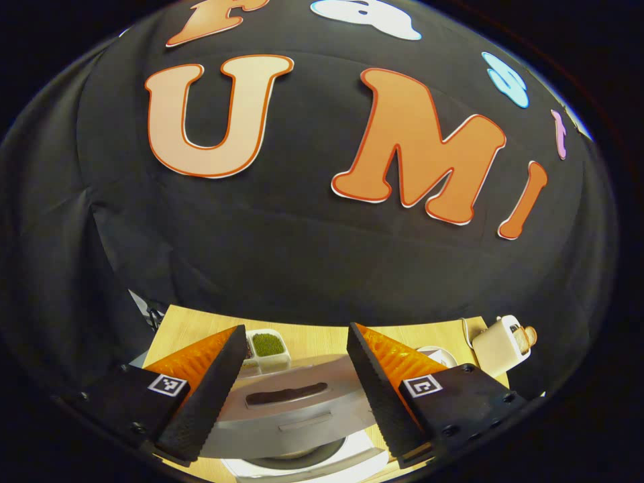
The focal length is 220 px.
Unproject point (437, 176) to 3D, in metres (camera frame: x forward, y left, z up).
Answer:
(0.371, -0.236, 0.148)

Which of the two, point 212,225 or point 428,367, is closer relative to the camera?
point 428,367

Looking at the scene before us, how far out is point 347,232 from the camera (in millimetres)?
456

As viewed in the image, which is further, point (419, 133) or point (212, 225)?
point (212, 225)

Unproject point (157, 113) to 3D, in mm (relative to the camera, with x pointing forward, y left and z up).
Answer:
(271, 333, 318)

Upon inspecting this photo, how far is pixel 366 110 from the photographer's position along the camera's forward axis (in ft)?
0.980

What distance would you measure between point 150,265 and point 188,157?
0.492 metres

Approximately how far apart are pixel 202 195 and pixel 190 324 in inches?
15.85

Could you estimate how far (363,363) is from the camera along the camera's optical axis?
107mm

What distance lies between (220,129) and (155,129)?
172 millimetres

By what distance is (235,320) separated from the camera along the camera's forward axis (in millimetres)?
536

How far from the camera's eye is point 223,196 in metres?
0.407

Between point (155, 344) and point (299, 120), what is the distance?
2.219ft

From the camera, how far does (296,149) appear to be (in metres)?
0.347

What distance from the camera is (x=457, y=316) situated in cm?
70.3

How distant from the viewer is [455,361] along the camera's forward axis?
45.8 cm
